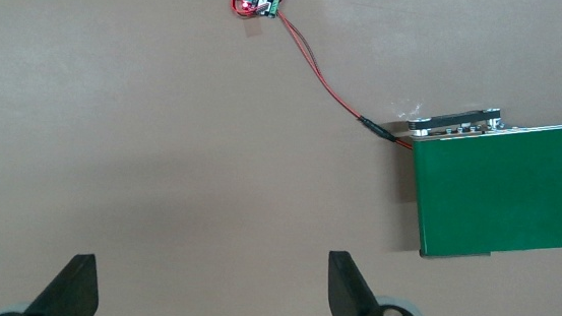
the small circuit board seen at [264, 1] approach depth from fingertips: 405 mm.
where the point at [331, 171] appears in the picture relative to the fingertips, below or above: Above.
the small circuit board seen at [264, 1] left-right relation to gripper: Right.
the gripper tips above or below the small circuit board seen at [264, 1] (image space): Below.
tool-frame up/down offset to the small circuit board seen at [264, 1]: 184 mm up.
